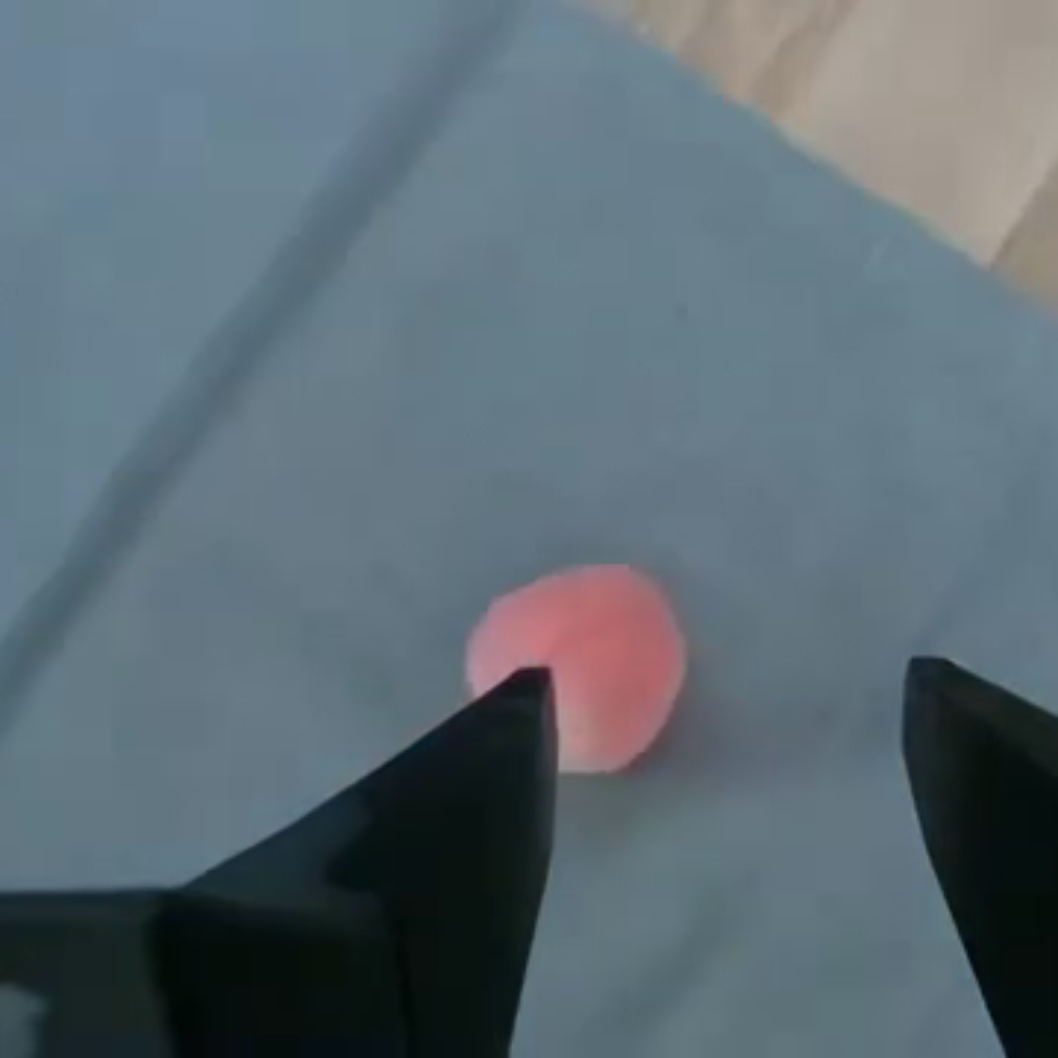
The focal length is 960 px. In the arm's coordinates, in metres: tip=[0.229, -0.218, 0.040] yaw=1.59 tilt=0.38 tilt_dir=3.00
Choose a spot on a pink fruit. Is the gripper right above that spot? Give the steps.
Pink fruit: at (586, 627)
Where the gripper would land: (679, 658)
Error right in the picture: about -0.016 m
Error up in the picture: about 0.005 m
Picture right, in the arm's axes = (cos(yaw), sin(yaw)) = (cos(1.59), sin(1.59)) = (-0.019, 1.000)
Picture up, in the arm's axes = (-sin(yaw), cos(yaw)) = (-1.000, -0.019)
Move = error right * picture right + error up * picture up = -0.016 * (-0.019, 1.000) + 0.005 * (-1.000, -0.019) = (-0.005, -0.016) m
Goal = tip + move = (0.229, -0.218) + (-0.005, -0.016) = (0.224, -0.234) m
Distance to move = sqrt((-0.005)^2 + (-0.016)^2) = 0.017 m
Lined up (within 0.02 m)? 0.017 < 0.02, so yes
